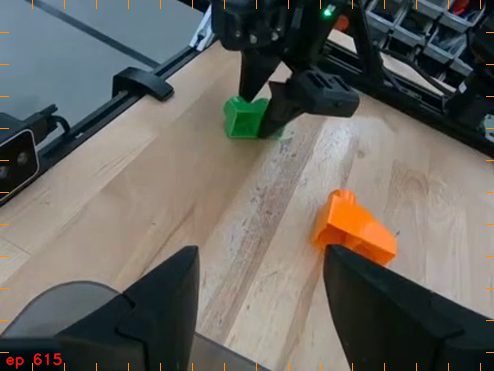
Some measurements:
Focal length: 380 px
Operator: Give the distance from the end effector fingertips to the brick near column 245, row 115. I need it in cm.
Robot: 29.8 cm
